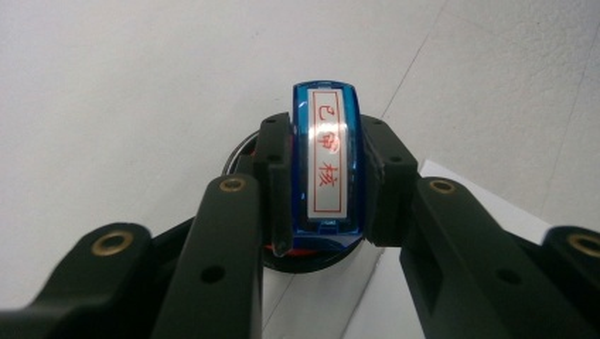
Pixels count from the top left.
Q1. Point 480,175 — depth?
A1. 15.7 cm

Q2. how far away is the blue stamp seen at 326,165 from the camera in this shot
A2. 9.8 cm

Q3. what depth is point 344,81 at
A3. 17.1 cm

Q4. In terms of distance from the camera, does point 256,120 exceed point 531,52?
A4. no

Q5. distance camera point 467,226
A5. 6.5 cm

